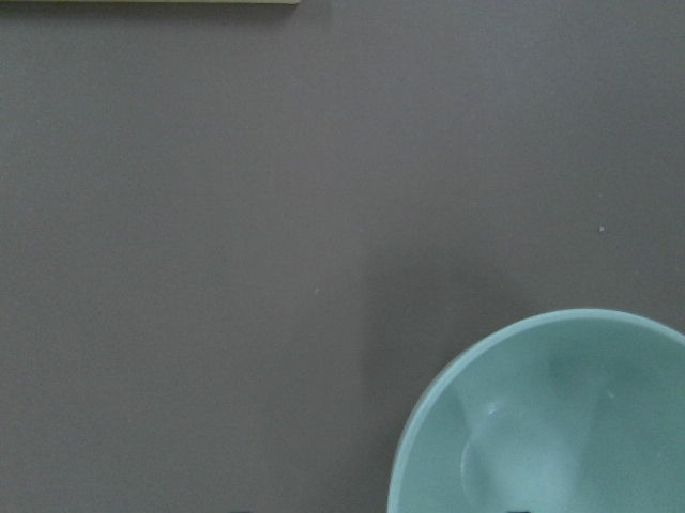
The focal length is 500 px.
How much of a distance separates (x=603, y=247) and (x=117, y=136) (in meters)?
0.225

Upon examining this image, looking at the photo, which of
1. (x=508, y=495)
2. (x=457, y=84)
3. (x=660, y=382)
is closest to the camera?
(x=660, y=382)

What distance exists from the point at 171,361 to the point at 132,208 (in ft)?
0.224

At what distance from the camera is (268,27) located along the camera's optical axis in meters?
0.230

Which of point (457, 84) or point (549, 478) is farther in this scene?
point (457, 84)

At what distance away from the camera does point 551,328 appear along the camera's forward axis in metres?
0.185

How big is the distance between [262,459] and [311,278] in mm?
78

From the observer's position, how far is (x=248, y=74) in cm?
22.7

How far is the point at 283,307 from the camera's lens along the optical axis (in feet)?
0.707

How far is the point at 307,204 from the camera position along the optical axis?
221 millimetres

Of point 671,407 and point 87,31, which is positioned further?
point 87,31

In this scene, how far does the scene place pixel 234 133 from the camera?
22.3 cm

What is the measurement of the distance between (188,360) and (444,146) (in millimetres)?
148

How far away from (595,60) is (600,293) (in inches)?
4.44

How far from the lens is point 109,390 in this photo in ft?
0.677

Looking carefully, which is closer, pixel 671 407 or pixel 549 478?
pixel 671 407

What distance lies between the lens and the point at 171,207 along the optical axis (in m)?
0.217

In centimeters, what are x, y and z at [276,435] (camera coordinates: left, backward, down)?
(2.8, -20.9, 7.4)

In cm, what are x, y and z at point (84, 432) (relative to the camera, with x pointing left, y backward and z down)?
(10.6, -20.4, 7.1)

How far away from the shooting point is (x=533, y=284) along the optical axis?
8.84 inches

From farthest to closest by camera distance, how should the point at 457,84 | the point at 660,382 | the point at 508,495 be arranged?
1. the point at 457,84
2. the point at 508,495
3. the point at 660,382

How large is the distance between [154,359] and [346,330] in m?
0.082

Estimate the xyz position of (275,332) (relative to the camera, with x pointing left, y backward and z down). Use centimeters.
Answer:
(2.9, -21.4, 3.2)
